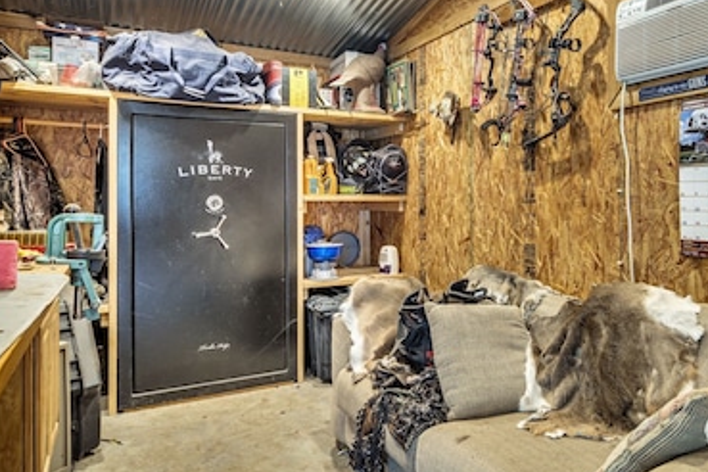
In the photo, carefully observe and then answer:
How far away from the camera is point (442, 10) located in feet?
12.4

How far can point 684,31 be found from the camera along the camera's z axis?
6.34 feet

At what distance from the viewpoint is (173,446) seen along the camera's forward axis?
3.33 m

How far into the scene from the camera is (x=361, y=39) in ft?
15.1

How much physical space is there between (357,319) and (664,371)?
4.93ft

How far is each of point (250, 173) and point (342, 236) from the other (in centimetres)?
117

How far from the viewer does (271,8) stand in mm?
4066

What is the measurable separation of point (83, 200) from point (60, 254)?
1.22m

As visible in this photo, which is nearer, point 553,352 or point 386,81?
point 553,352

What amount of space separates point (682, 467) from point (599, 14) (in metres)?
2.06

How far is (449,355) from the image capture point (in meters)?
2.25

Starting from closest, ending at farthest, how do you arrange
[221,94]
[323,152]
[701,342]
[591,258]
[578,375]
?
[701,342] < [578,375] < [591,258] < [221,94] < [323,152]

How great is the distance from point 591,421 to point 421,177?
2.56 metres

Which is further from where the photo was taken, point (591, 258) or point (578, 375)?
point (591, 258)

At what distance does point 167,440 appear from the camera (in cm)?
341

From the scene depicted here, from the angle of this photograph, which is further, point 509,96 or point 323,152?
point 323,152

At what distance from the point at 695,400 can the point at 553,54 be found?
6.54ft

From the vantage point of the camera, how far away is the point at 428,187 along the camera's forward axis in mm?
4110

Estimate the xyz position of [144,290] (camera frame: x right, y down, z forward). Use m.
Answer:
(-1.29, 0.33, 3.91)

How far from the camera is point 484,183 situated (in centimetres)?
339

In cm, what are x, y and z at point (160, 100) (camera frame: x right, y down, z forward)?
(-120, -88, 383)

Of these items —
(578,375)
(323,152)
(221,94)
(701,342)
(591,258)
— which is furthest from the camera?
(323,152)

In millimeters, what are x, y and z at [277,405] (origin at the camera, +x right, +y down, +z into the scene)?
(-457, 1090, 3847)
